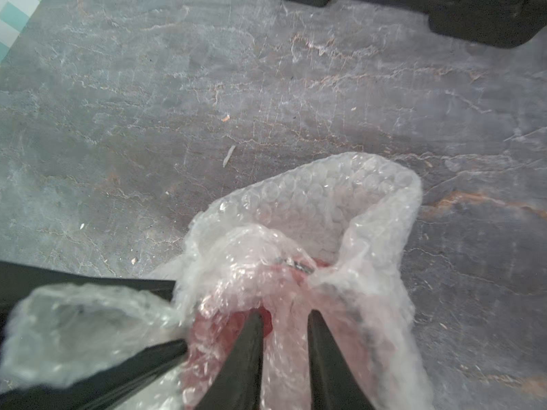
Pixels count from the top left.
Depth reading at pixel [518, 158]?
158 millimetres.
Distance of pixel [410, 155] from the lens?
182 millimetres.
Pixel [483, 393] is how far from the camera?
144 millimetres.
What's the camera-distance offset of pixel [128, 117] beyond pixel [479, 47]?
115 millimetres.
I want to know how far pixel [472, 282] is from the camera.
156 millimetres.
